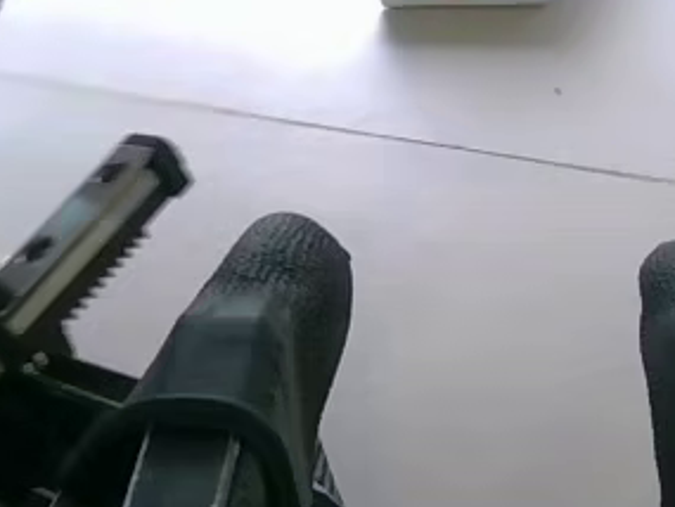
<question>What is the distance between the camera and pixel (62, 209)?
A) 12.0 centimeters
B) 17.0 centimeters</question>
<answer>B) 17.0 centimeters</answer>
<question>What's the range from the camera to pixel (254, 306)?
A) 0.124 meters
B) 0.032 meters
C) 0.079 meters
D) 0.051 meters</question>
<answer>C) 0.079 meters</answer>
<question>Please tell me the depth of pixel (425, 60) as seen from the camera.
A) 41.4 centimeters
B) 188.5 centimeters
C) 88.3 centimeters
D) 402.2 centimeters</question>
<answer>A) 41.4 centimeters</answer>
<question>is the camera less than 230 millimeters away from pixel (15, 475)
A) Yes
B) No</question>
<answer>A) Yes</answer>
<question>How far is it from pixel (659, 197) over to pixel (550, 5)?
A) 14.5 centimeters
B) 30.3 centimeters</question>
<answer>A) 14.5 centimeters</answer>
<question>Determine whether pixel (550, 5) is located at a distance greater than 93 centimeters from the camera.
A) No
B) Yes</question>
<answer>A) No</answer>
